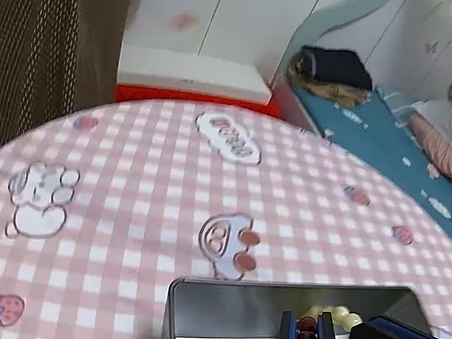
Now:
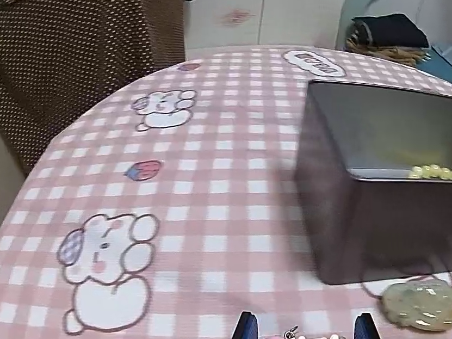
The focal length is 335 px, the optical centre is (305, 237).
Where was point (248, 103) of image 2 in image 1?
[133, 207]
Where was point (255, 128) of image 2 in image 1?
[131, 257]
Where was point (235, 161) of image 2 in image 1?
[101, 316]
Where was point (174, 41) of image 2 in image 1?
[108, 42]
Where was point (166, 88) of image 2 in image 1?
[51, 159]
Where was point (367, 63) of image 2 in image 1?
[292, 142]
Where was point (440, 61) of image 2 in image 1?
[380, 105]
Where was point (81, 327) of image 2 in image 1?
out of view
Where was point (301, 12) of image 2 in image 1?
[250, 29]
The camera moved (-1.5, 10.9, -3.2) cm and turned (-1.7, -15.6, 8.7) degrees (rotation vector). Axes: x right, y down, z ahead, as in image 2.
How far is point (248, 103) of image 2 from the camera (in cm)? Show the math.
In image 1: (133, 207)
Lens distortion: too large to triangulate
Estimated depth ≈ 28.8 cm
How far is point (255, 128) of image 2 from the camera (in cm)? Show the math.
In image 1: (131, 257)
Lens distortion: too large to triangulate
Estimated depth ≈ 26.0 cm
